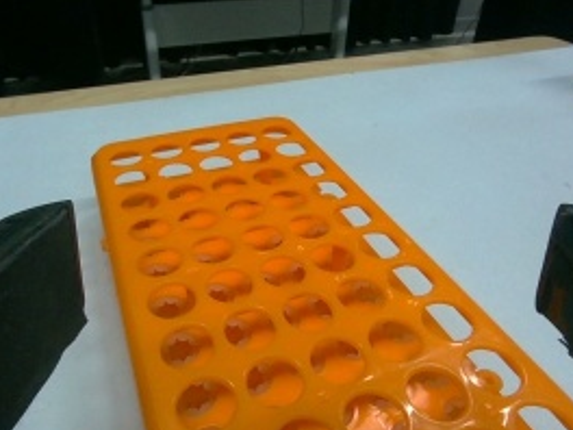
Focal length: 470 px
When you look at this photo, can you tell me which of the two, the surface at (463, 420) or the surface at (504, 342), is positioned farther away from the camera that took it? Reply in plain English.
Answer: The surface at (504, 342) is the farther one.
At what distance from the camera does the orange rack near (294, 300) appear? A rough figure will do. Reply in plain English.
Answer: That's 181 millimetres.
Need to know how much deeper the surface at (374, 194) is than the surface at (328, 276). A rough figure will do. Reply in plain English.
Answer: It's 135 millimetres deeper.
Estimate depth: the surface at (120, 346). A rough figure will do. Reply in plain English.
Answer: Roughly 217 millimetres from the viewpoint.
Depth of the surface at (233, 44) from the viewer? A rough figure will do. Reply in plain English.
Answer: Close to 2212 millimetres.
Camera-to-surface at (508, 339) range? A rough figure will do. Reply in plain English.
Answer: Estimated at 170 millimetres.
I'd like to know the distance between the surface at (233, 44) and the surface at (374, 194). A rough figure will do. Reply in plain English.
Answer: I get 2072 millimetres.
